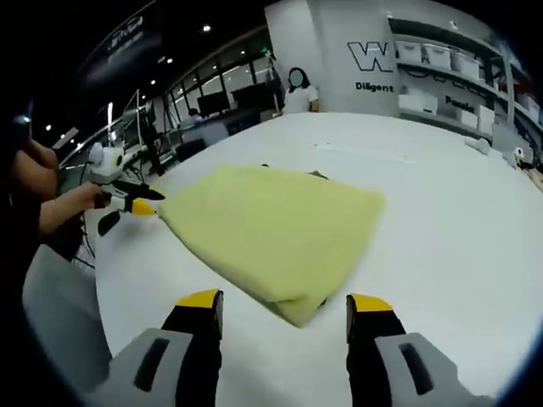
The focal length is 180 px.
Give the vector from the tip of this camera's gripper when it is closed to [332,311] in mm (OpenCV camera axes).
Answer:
(31, 28, 2)

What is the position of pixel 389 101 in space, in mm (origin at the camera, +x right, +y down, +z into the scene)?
(1417, -1470, 1714)

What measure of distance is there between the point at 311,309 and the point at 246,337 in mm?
61

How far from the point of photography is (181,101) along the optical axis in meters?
4.257

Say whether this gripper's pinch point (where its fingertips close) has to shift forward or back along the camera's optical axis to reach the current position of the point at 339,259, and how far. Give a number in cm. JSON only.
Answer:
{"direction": "forward", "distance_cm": 3.1}

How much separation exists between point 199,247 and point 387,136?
570 millimetres

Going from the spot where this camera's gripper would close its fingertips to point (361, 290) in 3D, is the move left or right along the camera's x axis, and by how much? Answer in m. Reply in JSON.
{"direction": "right", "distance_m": 0.061}

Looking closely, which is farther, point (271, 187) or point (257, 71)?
point (257, 71)

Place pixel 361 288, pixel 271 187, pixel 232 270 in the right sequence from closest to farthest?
pixel 361 288 → pixel 232 270 → pixel 271 187

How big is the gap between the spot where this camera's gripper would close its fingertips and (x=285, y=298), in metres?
0.022

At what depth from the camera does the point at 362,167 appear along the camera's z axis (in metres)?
0.312

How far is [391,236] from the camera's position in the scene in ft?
0.577

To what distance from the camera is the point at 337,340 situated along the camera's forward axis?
109mm

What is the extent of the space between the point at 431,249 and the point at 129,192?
49.5cm

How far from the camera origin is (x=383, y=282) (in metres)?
0.138

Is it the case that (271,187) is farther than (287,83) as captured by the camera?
No

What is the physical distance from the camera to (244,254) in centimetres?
19.3

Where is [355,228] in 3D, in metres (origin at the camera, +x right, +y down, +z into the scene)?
(0.082, 0.018, 0.187)

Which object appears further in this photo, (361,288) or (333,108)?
(333,108)

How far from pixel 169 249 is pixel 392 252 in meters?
0.292

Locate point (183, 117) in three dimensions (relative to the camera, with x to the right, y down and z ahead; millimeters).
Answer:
(-3162, -3076, 4569)

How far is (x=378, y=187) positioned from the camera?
9.95 inches

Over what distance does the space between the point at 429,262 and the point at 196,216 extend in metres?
0.331

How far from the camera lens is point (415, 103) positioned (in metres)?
1.200

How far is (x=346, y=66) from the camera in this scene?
1.705m

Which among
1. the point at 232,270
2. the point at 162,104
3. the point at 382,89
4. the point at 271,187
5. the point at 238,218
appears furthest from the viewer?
the point at 162,104

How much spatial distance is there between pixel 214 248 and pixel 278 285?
0.338 feet
